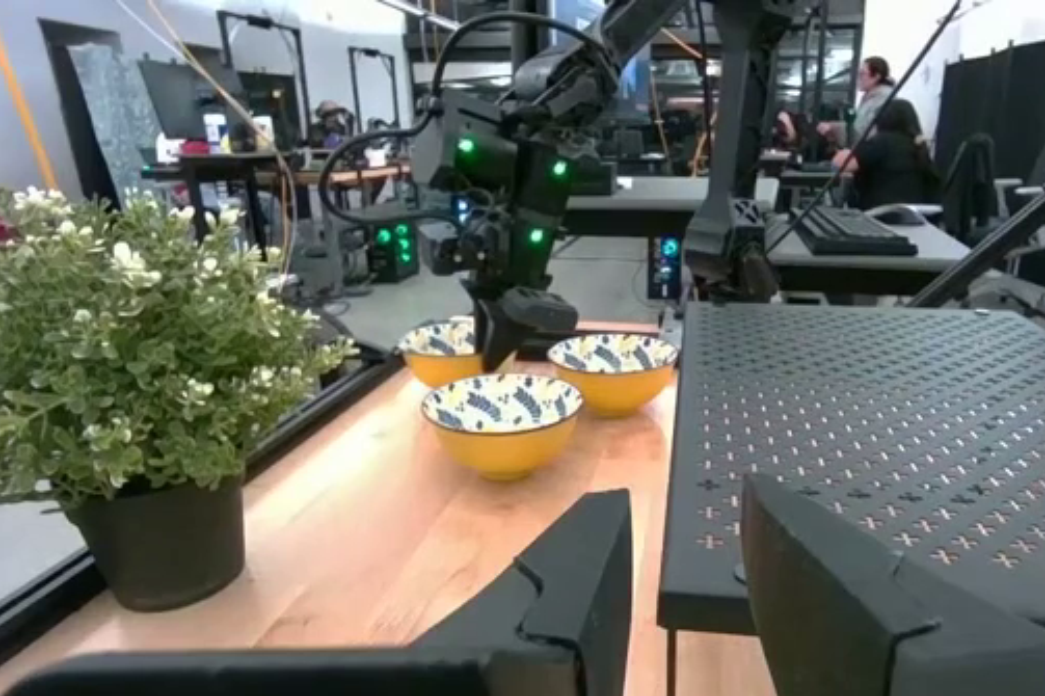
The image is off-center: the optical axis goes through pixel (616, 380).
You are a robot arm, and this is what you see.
**Question:** Could you estimate the x, y, z coordinates of the potted plant relative to the camera? I'd like them in mm, and the axes are x forward, y left, z up.
**Answer:** (289, 210, 8)

